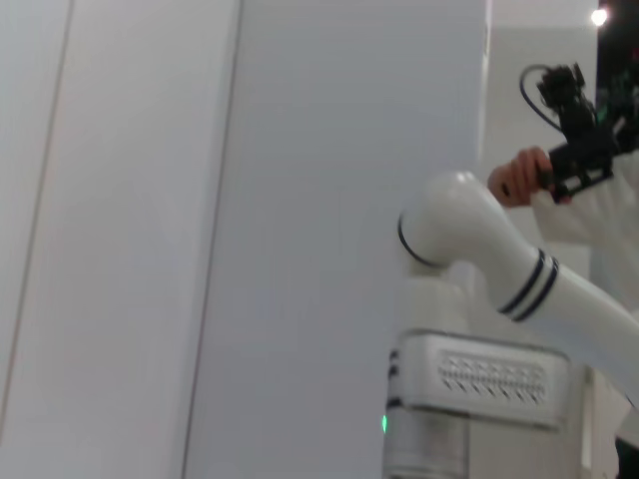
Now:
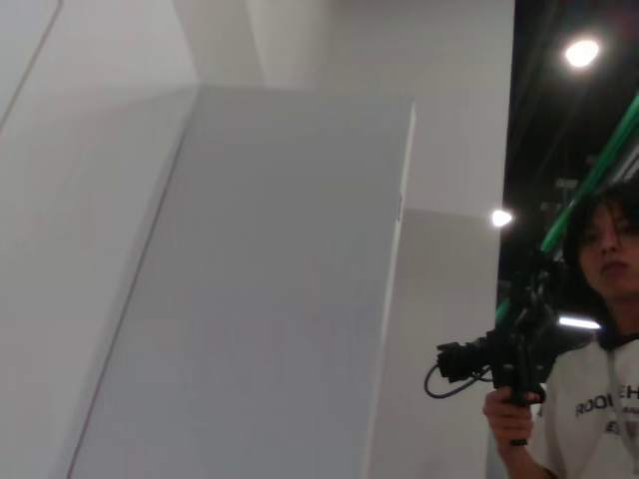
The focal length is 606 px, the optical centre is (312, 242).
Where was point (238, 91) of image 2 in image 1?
out of view
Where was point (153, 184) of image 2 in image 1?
[223, 57]
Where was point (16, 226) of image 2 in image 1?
[107, 129]
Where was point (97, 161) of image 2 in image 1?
[166, 45]
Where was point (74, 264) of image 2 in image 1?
[166, 155]
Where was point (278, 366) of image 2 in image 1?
[373, 228]
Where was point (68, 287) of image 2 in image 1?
[165, 178]
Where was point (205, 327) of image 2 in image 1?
[297, 198]
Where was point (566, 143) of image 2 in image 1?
out of view
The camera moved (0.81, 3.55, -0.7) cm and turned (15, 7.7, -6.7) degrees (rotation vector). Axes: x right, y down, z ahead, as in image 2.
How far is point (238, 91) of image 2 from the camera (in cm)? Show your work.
Match in image 1: out of view, so can't triangulate
Depth by eye ≈ 107.7 cm
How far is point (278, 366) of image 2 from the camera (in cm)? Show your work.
Match in image 1: (373, 228)
Lens distortion: small
Corrected for the turn = (373, 228) rotated by (-15, -7.7, 6.7) degrees = (283, 392)
Disparity in y = 392 − 366 = 26 px
Pixels from centre = 392 − 242 = 150 px
Depth = (focal length × move down − pixels from centre × move ahead) / disparity = (606 × 3.55 − 150 × (-0.7)) / 26 = (2151.3 − (-105)) / 26 = 2256.3 / 26 = 86.8 cm
